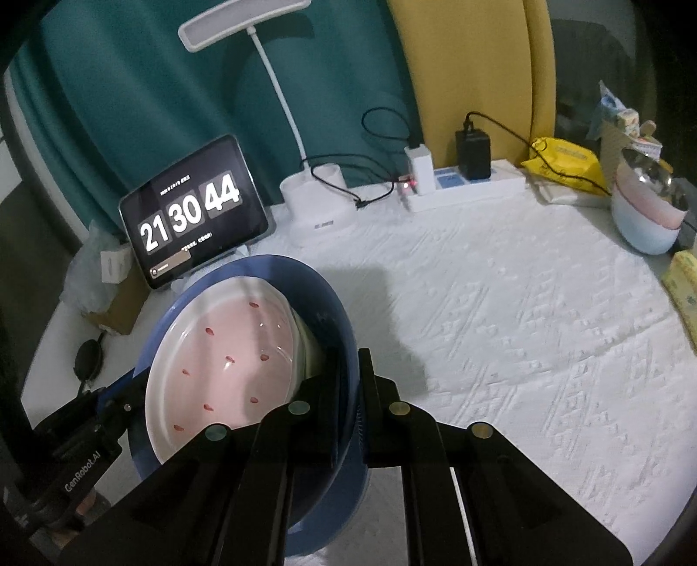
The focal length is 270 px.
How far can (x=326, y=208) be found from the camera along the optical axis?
0.364m

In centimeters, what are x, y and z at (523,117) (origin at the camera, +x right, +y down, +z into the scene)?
(26.2, -24.5, 27.3)

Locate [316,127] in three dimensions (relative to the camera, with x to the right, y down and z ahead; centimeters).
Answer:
(-4.2, -22.4, 33.6)

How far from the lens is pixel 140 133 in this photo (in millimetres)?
301

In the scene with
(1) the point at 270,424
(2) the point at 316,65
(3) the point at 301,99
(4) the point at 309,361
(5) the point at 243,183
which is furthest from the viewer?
(5) the point at 243,183

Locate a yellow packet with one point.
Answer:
(562, 163)

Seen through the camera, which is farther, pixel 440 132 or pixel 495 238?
pixel 440 132

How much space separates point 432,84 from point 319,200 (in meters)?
0.227

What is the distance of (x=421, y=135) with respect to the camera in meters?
0.360

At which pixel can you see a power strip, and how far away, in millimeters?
[468, 185], 317 millimeters

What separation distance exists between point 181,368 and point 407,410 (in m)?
0.151

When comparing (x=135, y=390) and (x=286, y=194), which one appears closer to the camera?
(x=135, y=390)

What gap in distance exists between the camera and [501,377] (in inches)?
7.04

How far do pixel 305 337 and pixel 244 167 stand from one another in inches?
13.31

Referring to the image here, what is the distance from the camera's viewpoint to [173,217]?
13.91 inches

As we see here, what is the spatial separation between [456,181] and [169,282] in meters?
0.470

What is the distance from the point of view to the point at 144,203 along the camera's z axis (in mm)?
337

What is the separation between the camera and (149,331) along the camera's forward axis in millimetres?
333

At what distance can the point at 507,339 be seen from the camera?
19.8 centimetres
